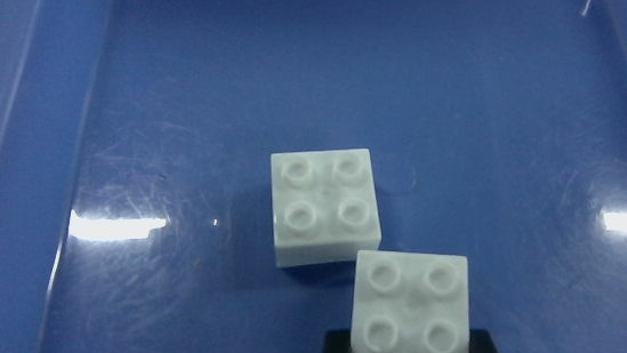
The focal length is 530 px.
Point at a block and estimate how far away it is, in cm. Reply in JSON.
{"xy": [323, 190], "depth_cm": 16.5}
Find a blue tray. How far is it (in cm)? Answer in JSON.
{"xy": [523, 55], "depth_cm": 22.6}
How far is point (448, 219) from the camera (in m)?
0.187
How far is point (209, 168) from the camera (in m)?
0.186
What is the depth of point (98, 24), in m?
0.208
